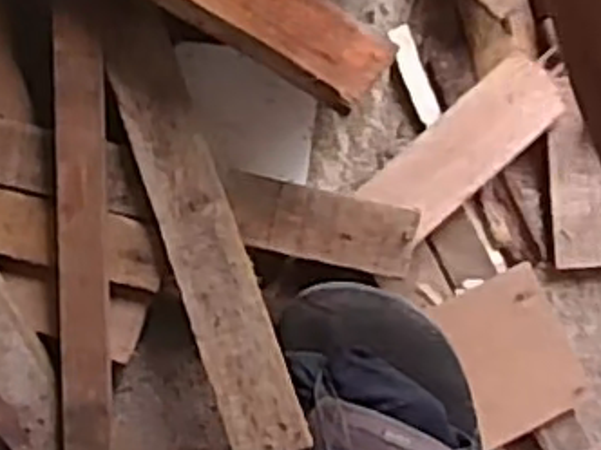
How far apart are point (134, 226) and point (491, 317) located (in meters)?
0.252

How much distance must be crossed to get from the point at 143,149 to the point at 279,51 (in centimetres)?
12.0

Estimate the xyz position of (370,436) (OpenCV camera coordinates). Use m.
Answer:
(0.044, 0.136, 0.655)

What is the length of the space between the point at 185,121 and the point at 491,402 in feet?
0.935

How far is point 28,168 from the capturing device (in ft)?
2.249

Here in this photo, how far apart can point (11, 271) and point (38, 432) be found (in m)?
0.113

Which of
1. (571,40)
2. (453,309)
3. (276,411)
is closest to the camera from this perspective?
(571,40)

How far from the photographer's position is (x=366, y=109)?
0.731 metres

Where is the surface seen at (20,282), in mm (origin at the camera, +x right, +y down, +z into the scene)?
(-195, 40, 691)

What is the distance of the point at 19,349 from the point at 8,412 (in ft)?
0.143

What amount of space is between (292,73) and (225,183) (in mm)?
97

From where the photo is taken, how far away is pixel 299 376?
66.7cm

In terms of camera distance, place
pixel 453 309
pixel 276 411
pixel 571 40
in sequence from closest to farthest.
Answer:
pixel 571 40 < pixel 276 411 < pixel 453 309

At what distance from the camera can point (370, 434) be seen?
0.656 meters

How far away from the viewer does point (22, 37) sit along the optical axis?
0.720 m

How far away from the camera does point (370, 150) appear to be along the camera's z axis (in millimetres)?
733

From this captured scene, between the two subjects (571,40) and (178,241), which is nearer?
(571,40)

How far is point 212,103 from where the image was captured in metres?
0.679

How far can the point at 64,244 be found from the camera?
2.144 feet

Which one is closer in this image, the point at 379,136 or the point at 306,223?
the point at 306,223

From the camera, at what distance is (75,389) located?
65.5 cm

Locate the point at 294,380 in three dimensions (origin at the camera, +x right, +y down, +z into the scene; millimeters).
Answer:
(-5, 102, 664)
